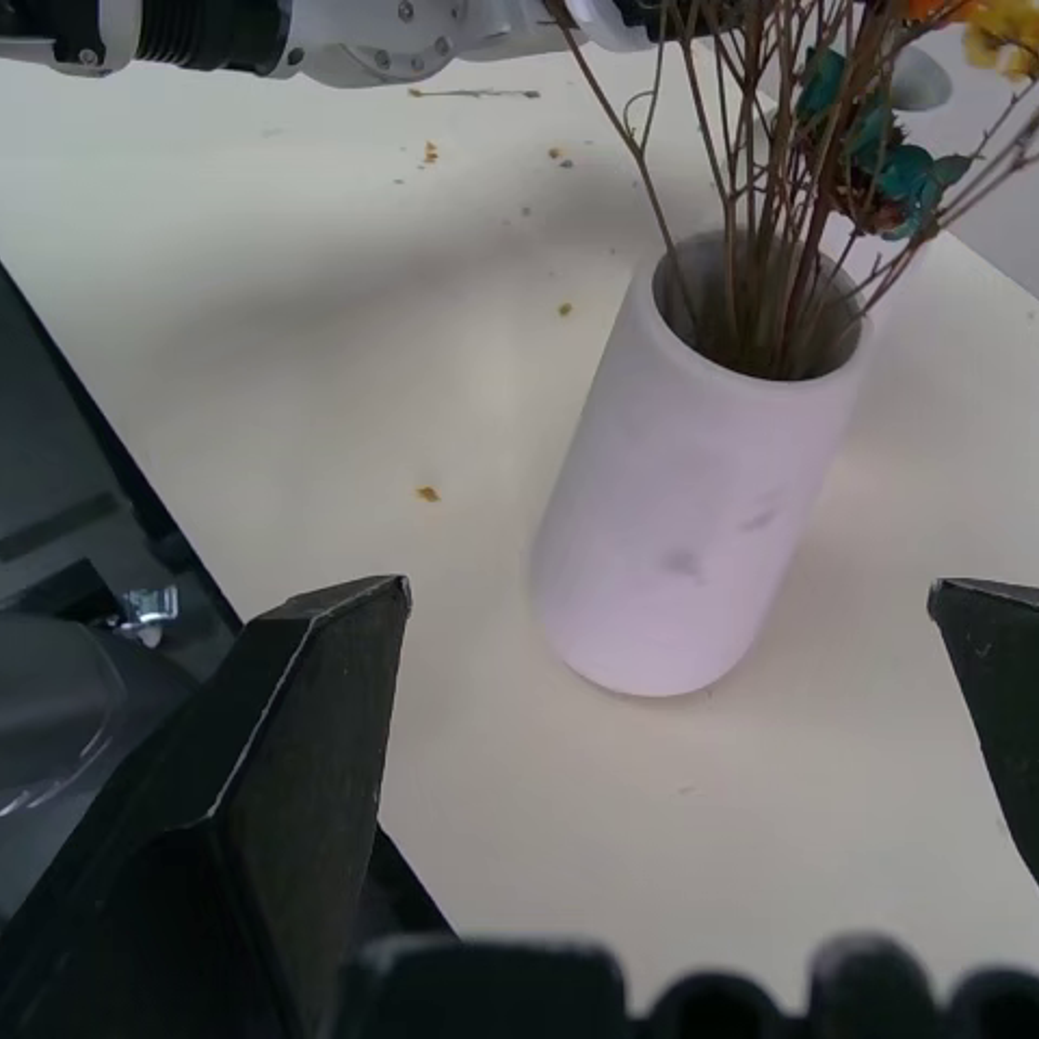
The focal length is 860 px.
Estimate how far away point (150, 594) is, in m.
0.982
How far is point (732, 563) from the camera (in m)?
0.228
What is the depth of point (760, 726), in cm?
29.2
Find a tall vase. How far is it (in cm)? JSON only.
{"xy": [693, 466], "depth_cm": 20.1}
